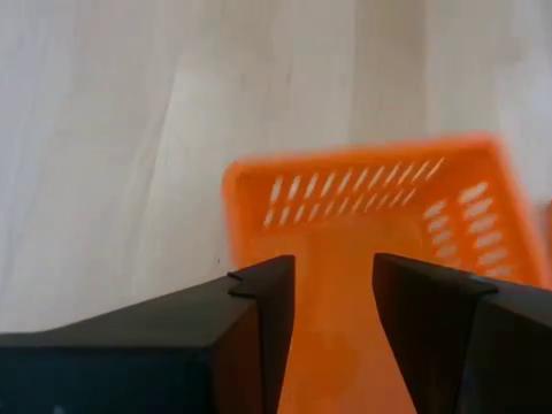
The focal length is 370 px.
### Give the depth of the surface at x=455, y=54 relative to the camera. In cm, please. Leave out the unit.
24.3

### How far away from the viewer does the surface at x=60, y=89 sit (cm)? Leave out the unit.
19.7

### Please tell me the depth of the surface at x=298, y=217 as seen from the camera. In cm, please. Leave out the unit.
18.8

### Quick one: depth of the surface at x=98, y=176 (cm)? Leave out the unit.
18.9

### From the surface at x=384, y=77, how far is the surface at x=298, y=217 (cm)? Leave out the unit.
11.2

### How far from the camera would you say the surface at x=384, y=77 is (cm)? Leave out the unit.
23.1

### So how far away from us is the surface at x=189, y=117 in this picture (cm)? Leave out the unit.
20.9

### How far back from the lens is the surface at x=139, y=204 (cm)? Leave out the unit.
18.9

